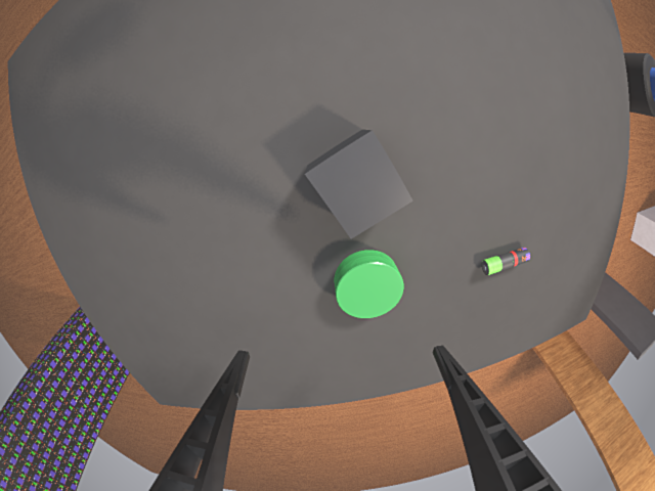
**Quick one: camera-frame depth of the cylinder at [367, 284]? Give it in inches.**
7.5

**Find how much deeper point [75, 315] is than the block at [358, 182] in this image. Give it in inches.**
30.2

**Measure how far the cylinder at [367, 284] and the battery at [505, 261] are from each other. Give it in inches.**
5.1

